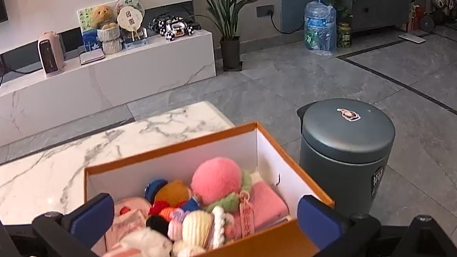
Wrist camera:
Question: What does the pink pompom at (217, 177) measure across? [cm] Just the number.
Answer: 8

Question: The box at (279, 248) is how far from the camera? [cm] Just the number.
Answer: 33

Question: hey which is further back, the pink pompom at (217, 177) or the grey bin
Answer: grey bin

